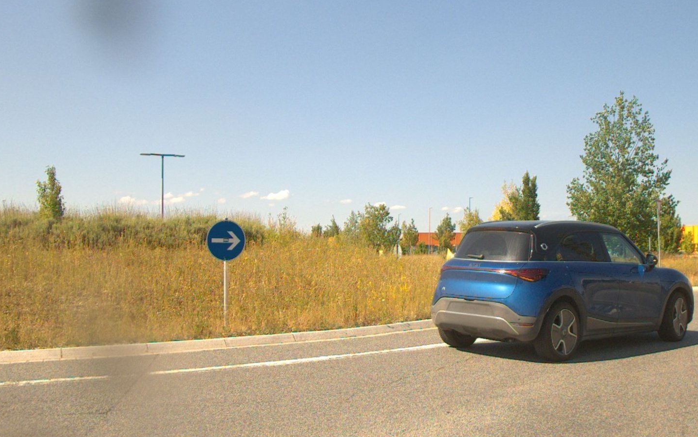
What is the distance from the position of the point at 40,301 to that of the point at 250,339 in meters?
4.03

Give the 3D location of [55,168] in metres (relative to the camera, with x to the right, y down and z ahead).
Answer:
(-7.26, -1.19, 20.04)

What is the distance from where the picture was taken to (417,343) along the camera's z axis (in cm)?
1059

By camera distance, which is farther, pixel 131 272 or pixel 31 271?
pixel 31 271

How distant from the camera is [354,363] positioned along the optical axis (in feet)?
29.5

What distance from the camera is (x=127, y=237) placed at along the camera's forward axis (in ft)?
57.2

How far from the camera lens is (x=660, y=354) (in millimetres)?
9424

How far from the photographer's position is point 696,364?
28.4 ft

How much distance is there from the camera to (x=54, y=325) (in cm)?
1183

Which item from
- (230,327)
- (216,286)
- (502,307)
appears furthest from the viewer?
(216,286)

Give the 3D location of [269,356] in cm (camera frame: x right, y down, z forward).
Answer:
(-97, 161, 973)

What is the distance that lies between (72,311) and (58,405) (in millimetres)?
5550

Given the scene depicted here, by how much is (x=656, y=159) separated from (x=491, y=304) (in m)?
44.5

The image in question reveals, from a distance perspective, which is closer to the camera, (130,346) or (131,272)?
(130,346)

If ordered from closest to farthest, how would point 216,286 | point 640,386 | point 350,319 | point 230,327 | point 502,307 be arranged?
point 640,386
point 502,307
point 230,327
point 350,319
point 216,286

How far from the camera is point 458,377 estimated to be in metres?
8.19

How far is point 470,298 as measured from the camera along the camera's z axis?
9001 mm

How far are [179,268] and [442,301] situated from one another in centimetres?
761

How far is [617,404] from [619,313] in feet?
10.7

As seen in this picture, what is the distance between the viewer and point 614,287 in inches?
383

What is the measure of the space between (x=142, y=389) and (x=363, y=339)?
3.96 m

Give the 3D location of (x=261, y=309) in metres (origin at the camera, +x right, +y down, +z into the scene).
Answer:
(-1.49, 1.47, 13.49)

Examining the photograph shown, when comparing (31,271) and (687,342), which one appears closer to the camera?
(687,342)
